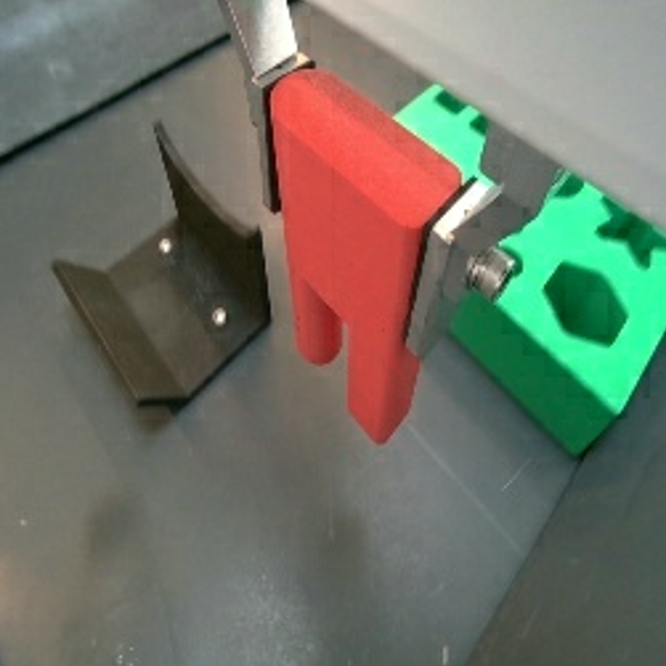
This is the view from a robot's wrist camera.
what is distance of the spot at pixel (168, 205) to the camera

Roughly 14.7 in.

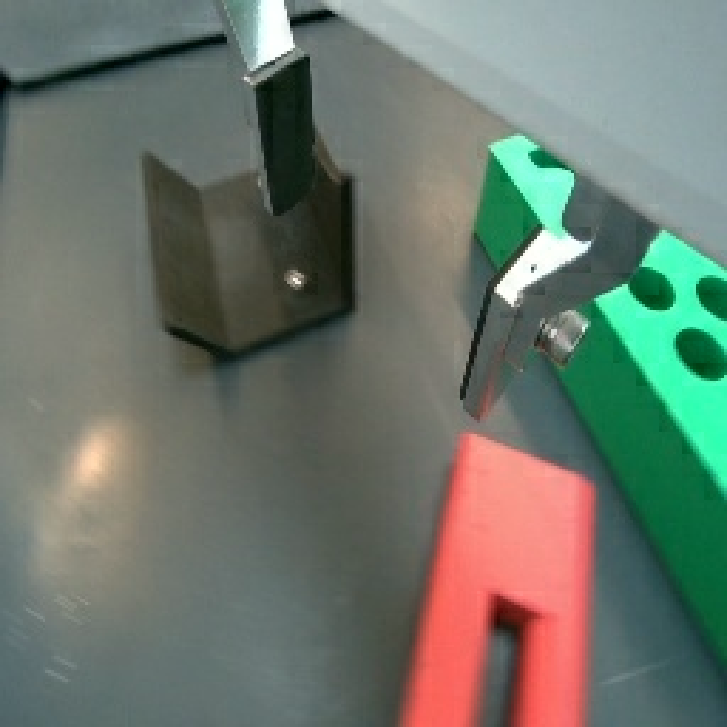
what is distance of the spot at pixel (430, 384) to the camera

Roughly 9.8 in.

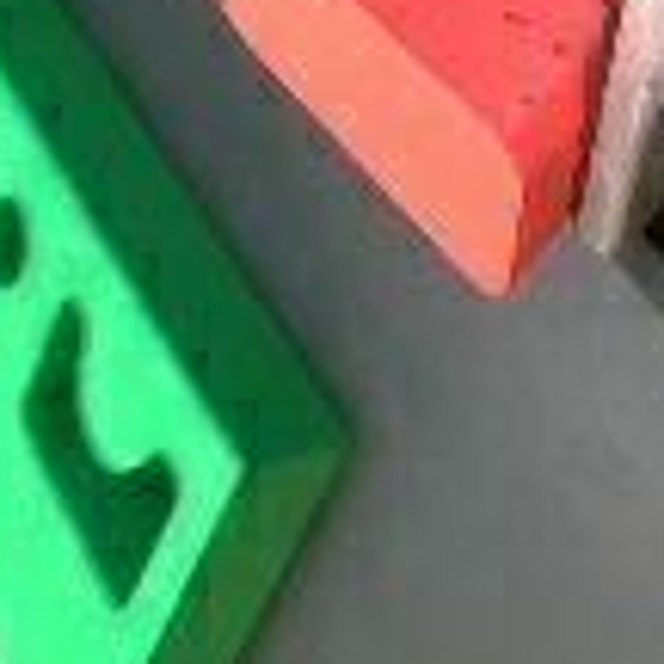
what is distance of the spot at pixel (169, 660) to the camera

Roughly 11.1 in.

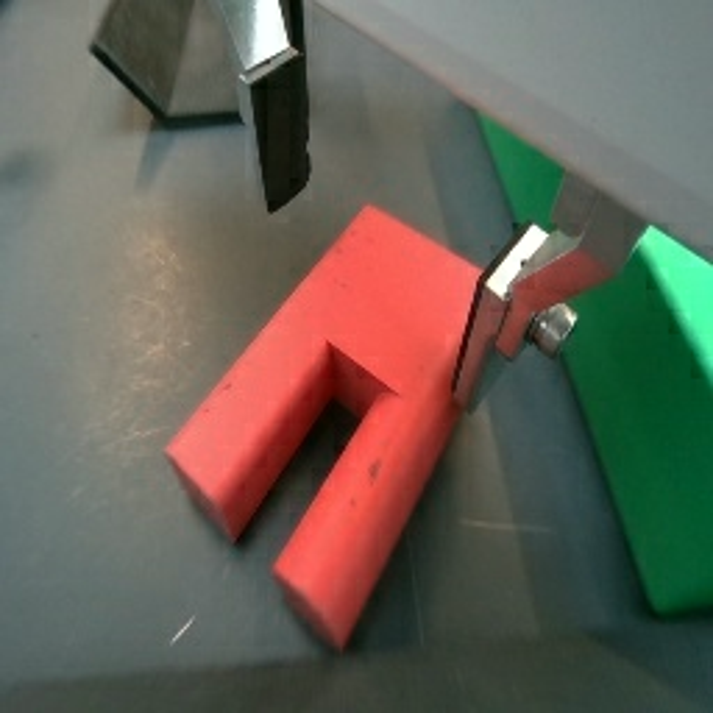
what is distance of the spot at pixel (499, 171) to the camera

Roughly 8.4 in.

